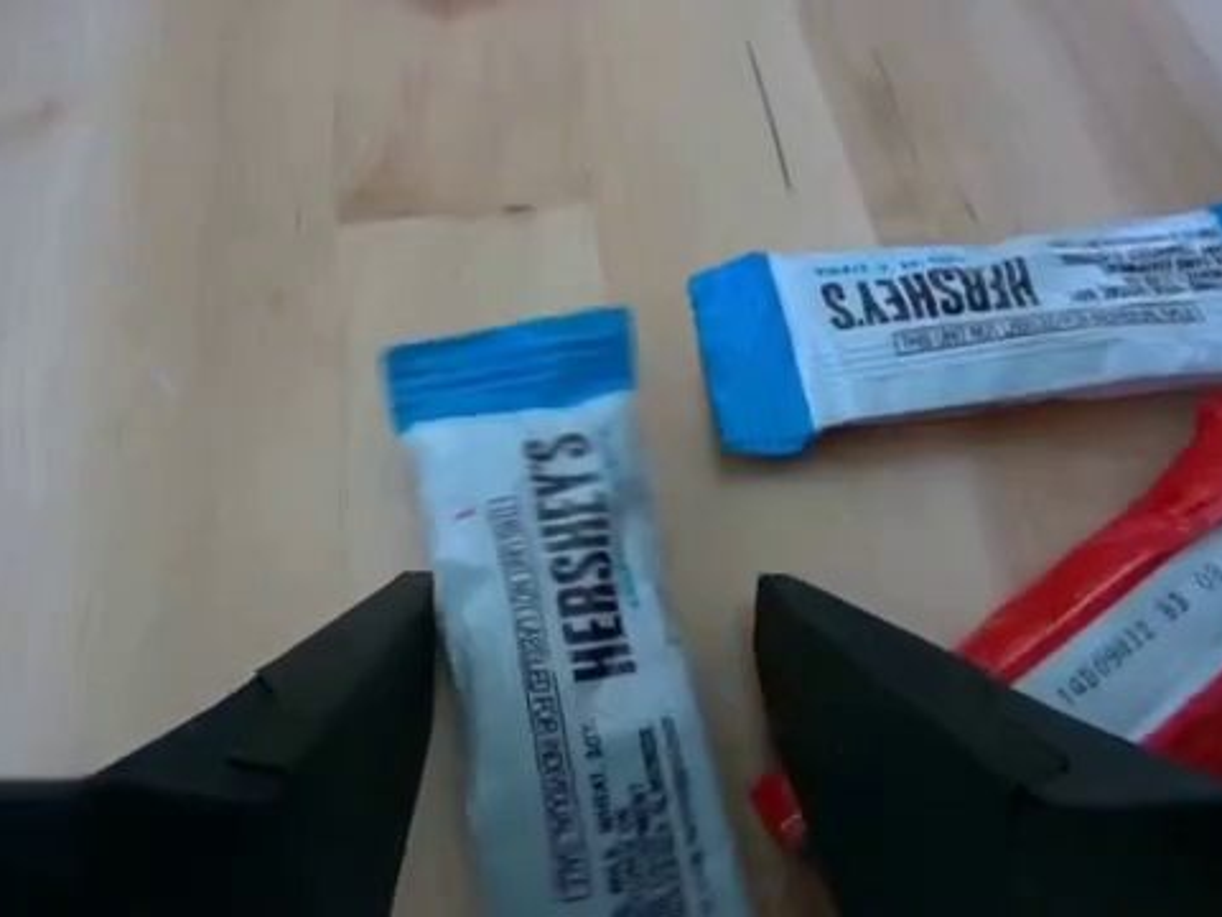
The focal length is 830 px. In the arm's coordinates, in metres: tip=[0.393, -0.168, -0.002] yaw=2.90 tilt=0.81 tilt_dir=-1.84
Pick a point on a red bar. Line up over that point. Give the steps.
Red bar: at (1164, 599)
Spot straight below the gripper: (600, 609)
Offset right in the image ≈ 0.064 m
Offset up in the image ≈ -0.004 m
Image right, in the arm's axes = (cos(yaw), sin(yaw)) = (cos(2.90), sin(2.90)) = (-0.971, 0.239)
Image up, in the arm's axes = (-sin(yaw), cos(yaw)) = (-0.239, -0.971)
Move = offset right · image right + offset up · image up = 0.064 · (-0.971, 0.239) + (-0.004) · (-0.239, -0.971) = (-0.061, 0.019) m
Target = tip + move = (0.393, -0.168) + (-0.061, 0.019) = (0.332, -0.149) m
Length of the move = √((-0.061)² + 0.019²) = 0.064 m
Lined up before moving (within 0.02 m)? 0.064 ≥ 0.02, so no
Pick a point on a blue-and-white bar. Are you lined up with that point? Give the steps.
Blue-and-white bar: at (568, 612)
Spot straight below the gripper: (600, 609)
Offset right in the image ≈ -0.005 m
Offset up in the image ≈ -0.004 m
Image right, in the arm's axes = (cos(yaw), sin(yaw)) = (cos(2.90), sin(2.90)) = (-0.971, 0.239)
Image up, in the arm's axes = (-sin(yaw), cos(yaw)) = (-0.239, -0.971)
Move = offset right · image right + offset up · image up = -0.005 · (-0.971, 0.239) + (-0.004) · (-0.239, -0.971) = (0.006, 0.003) m
Target = tip + move = (0.393, -0.168) + (0.006, 0.003) = (0.399, -0.165) m
Length of the move = √(0.006² + 0.003²) = 0.007 m
Lined up (within 0.02 m)? 0.007 < 0.02, so yes
